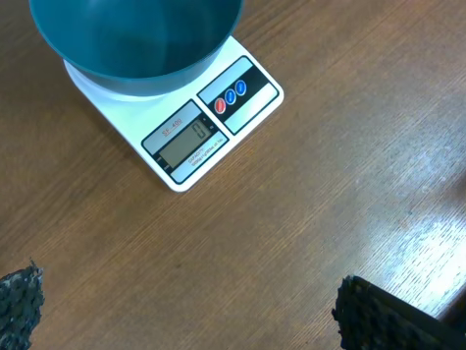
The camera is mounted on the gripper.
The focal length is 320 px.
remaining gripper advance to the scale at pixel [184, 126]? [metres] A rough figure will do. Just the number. 0.23
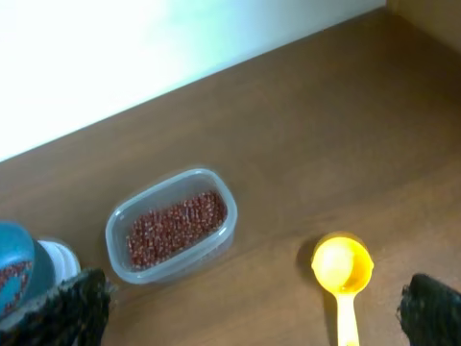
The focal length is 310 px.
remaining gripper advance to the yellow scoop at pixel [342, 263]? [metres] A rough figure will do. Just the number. 0.23
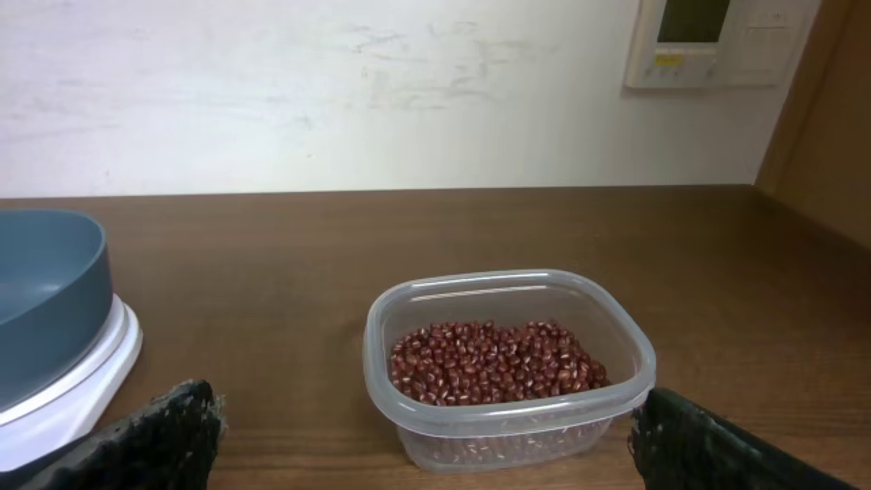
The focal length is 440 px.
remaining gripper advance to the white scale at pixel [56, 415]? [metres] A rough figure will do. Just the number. 0.12
